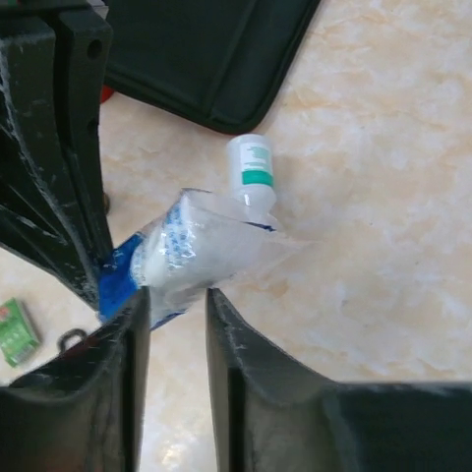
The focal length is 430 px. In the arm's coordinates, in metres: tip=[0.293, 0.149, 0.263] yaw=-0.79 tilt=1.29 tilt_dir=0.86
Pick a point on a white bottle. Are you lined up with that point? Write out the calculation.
White bottle: pixel (248, 147)
Where the gripper would land, going straight down: (177, 297)
Offset right in the image: about 0.010 m
Offset up in the image: about 0.199 m
Image right, in the arm's axes = (cos(yaw), sin(yaw)) = (cos(-0.79), sin(-0.79)) = (0.704, -0.710)
Image up, in the arm's axes = (-sin(yaw), cos(yaw)) = (0.710, 0.704)
Move = offset right * image right + offset up * image up = 0.010 * (0.704, -0.710) + 0.199 * (0.710, 0.704) = (0.148, 0.133) m
New position = tip + move = (0.293, 0.149) + (0.148, 0.133) = (0.441, 0.282) m
Length of the move = sqrt(0.148^2 + 0.133^2) = 0.199 m
Lined up (within 0.02 m)? 0.199 >= 0.02, so no
